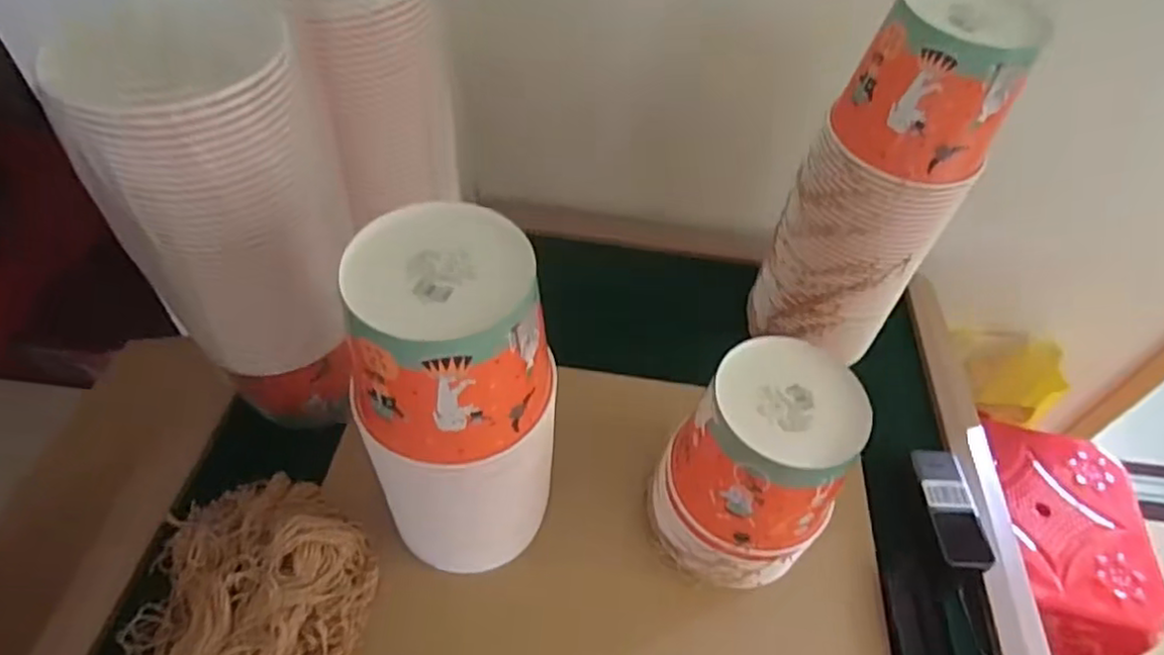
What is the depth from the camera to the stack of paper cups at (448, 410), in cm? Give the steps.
Opposite edges: (436, 201), (470, 574)
Real span across the line of sight ≈ 31.1 cm
Span in the image = √((470 − 436)² + (574 − 201)²) = 375 px
Focal length ≈ 670 px
Distance from the camera = focal length × real span / span in the image = 670 × 31.1 / 375 = 55.6 cm
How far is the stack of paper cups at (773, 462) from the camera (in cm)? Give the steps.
Opposite edges: (816, 347), (701, 577)
Real span across the line of sight ≈ 24.3 cm
Span in the image = √((816 − 701)² + (577 − 347)²) = 257 px
Distance from the camera = focal length × real span / span in the image = 670 × 24.3 / 257 = 63.4 cm
